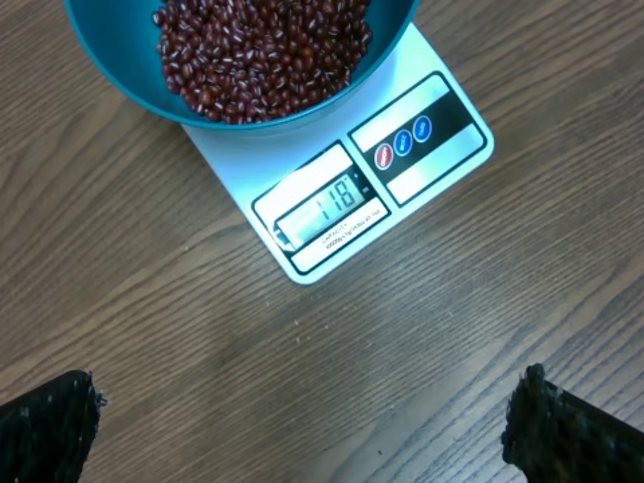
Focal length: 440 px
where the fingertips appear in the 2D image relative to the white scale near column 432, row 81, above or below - Below
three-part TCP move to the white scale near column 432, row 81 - Right: 7.4 centimeters, up: 4.4 centimeters, forward: 20.9 centimeters
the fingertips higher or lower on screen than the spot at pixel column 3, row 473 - Higher
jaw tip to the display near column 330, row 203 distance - 18.3 centimeters
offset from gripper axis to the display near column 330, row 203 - Right: 1.3 centimeters, down: 2.4 centimeters
